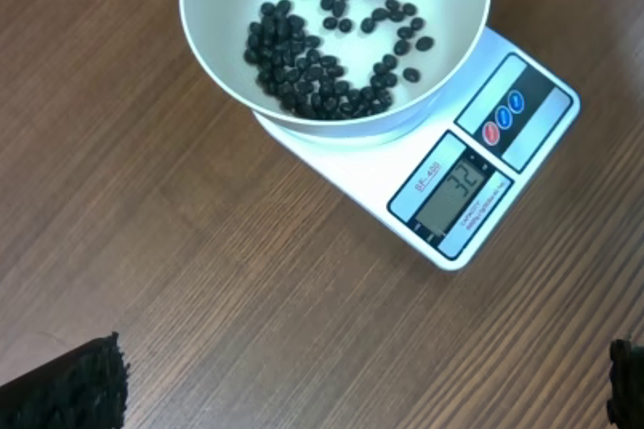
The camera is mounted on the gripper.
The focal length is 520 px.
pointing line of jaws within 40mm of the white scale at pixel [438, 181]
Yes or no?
no
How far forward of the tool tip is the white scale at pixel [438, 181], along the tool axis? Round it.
23cm
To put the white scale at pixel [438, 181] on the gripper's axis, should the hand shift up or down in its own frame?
down
